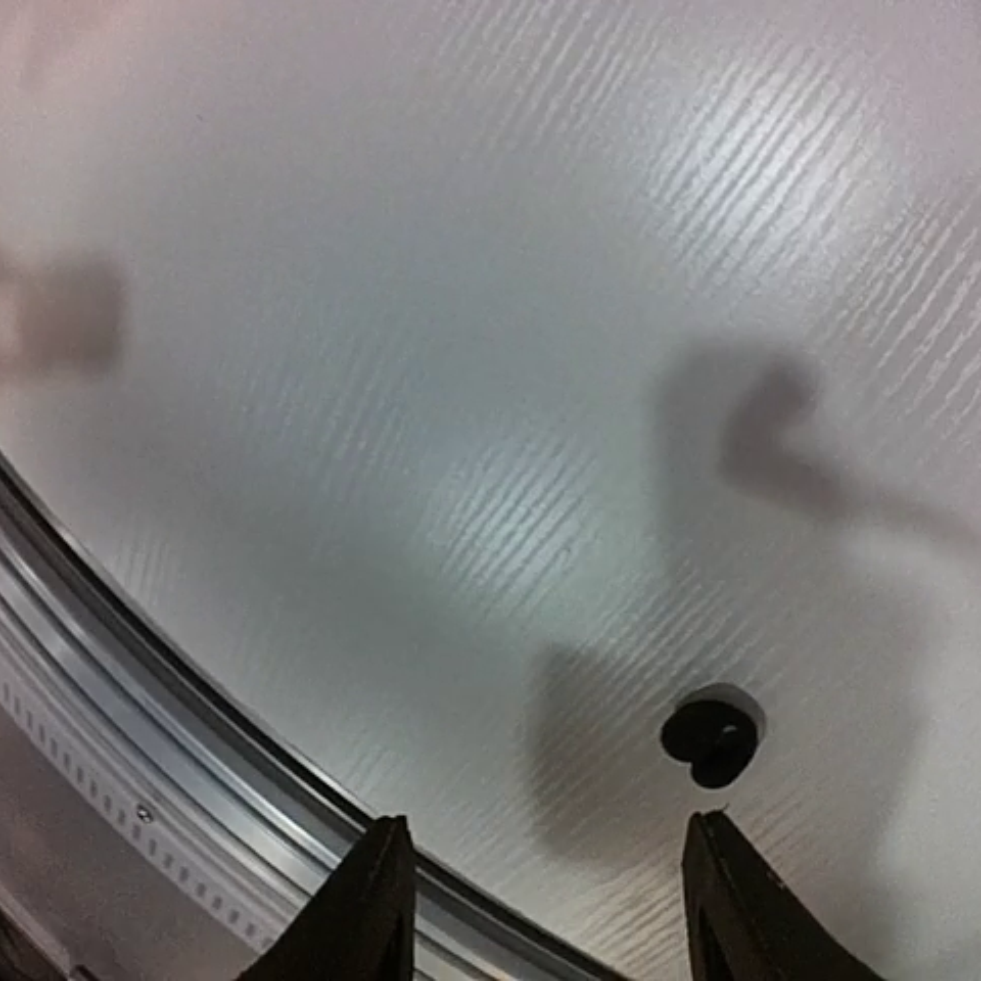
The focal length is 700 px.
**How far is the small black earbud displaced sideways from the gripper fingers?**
Right 4.5 centimetres.

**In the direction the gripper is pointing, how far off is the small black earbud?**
6.7 centimetres.

